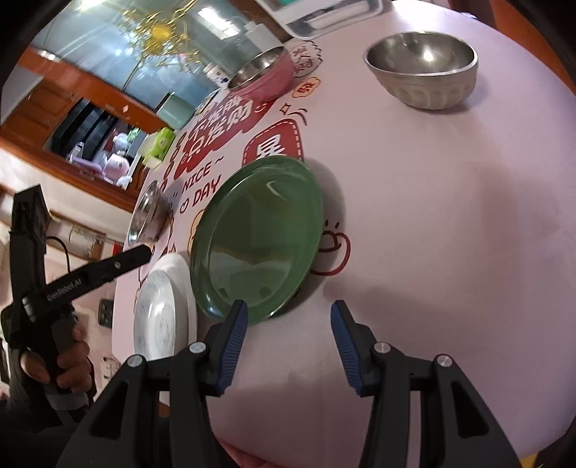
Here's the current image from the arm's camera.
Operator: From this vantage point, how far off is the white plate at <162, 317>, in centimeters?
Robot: Approximately 28.5 centimeters.
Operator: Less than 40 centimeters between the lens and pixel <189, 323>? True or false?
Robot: True.
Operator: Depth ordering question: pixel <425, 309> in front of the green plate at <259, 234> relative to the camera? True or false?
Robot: True.
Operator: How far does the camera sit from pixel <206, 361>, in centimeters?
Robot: Approximately 7.3 centimeters.
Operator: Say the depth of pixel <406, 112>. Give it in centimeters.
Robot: Approximately 16.2 centimeters.
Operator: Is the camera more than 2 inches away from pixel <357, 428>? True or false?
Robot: True.
